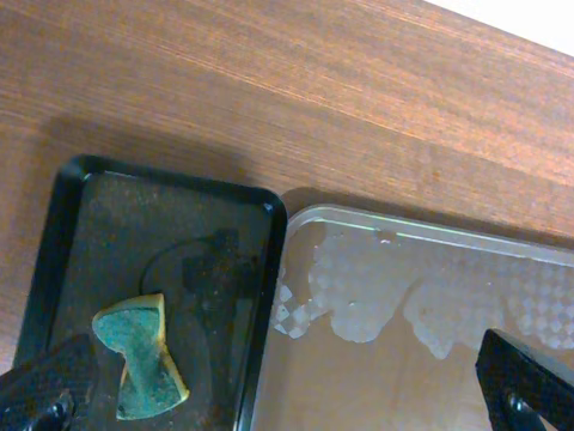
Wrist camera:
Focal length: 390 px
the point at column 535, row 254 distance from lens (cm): 40.8
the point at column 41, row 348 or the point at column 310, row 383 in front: point at column 41, row 348
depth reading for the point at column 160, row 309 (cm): 32.2
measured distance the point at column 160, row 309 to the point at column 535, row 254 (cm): 38.1
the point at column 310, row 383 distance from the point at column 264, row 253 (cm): 12.9
